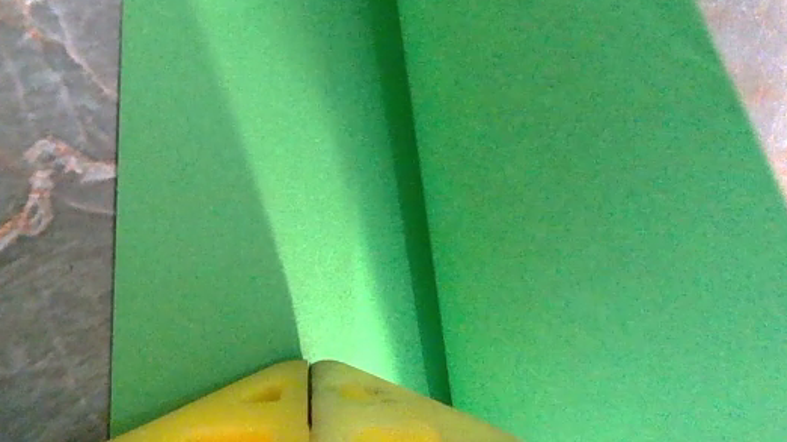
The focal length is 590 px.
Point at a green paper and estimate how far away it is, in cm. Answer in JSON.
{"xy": [617, 245], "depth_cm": 7.0}
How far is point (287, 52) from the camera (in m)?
0.077
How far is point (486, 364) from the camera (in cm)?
9.9
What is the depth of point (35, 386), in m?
0.064
